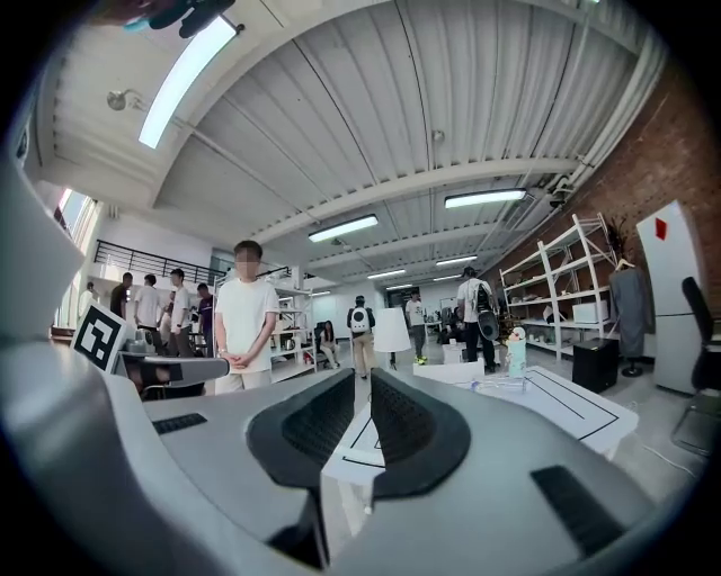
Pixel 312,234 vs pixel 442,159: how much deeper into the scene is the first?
3.2 ft

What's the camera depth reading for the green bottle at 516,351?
1.8 ft

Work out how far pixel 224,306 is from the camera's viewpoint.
3.1 ft

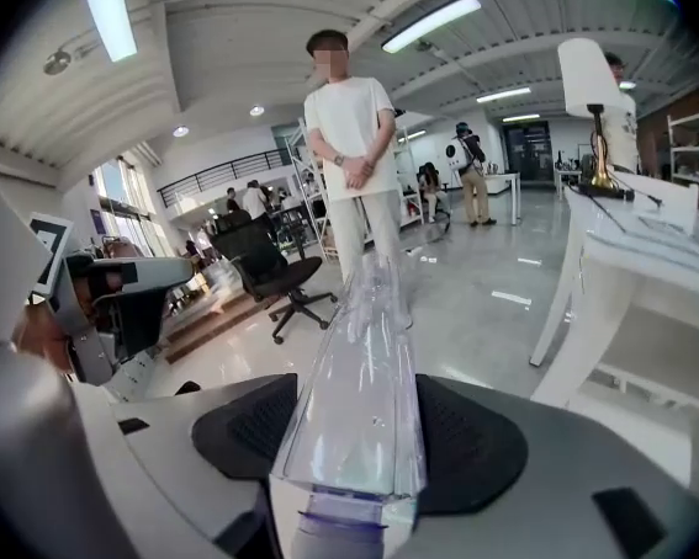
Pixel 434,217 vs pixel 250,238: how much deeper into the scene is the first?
6.8 ft

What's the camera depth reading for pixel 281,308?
5.3 ft

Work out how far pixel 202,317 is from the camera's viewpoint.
6.3 ft

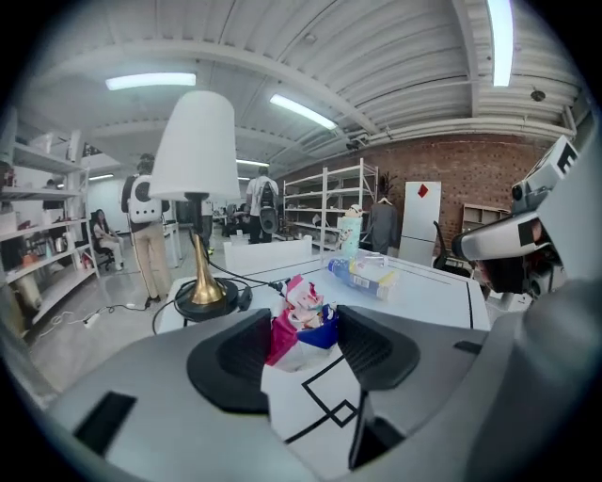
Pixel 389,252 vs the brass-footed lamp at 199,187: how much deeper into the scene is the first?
8.1 ft

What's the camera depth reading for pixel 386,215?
7.5 ft

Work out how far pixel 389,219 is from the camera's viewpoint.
7.4 ft

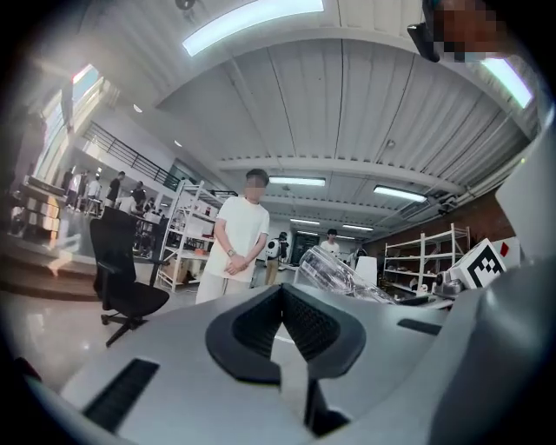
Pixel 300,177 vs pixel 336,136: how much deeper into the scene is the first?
2.6 ft

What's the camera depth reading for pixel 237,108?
5.0 ft

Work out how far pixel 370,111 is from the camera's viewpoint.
3.8 ft

